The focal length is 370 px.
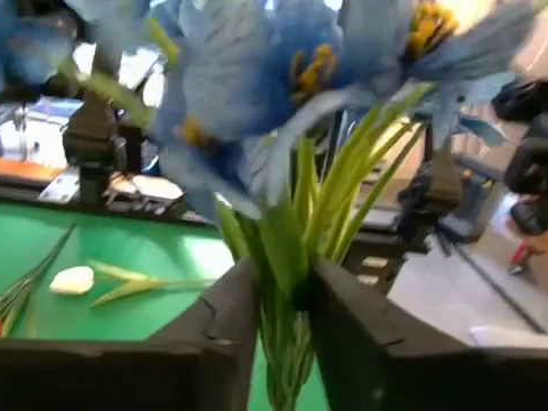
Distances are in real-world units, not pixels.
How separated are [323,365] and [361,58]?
0.071 m

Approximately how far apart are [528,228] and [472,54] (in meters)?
0.483

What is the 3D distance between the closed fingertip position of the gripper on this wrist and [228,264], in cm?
48.0

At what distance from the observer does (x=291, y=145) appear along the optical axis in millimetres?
88

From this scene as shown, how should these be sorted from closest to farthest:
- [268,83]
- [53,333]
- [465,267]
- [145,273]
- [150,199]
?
1. [268,83]
2. [53,333]
3. [145,273]
4. [150,199]
5. [465,267]

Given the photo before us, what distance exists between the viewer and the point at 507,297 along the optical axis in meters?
2.258

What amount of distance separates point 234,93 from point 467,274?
2.646m

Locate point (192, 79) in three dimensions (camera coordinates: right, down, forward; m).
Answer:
(-0.019, -0.030, 0.086)

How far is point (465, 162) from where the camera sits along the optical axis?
2695 mm

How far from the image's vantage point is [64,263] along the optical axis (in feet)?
1.616

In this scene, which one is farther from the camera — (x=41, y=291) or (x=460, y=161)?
(x=460, y=161)

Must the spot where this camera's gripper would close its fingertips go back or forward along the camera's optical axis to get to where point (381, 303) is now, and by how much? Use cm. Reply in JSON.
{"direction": "back", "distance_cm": 3.4}

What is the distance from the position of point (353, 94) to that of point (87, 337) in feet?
1.395

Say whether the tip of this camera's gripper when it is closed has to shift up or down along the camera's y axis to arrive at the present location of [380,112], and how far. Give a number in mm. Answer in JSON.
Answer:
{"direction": "up", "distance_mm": 45}

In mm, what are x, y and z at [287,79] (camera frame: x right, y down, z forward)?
(3, -29, 86)

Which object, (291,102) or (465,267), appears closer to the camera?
(291,102)

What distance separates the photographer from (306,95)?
0.286 feet

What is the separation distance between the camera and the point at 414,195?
69.4cm

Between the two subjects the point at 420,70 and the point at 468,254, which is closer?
the point at 420,70

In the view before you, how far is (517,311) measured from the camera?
2.163 meters

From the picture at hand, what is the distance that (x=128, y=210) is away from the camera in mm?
616

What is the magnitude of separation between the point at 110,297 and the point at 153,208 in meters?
0.210

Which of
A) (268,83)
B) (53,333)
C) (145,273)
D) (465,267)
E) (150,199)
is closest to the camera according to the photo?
(268,83)

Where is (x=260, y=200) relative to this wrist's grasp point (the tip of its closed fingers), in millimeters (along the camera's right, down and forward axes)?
(-4, -21, -19)

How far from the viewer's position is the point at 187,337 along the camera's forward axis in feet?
0.196

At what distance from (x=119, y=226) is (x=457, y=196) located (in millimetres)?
574

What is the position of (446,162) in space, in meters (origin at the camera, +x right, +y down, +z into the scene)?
(0.295, -0.074, 0.660)
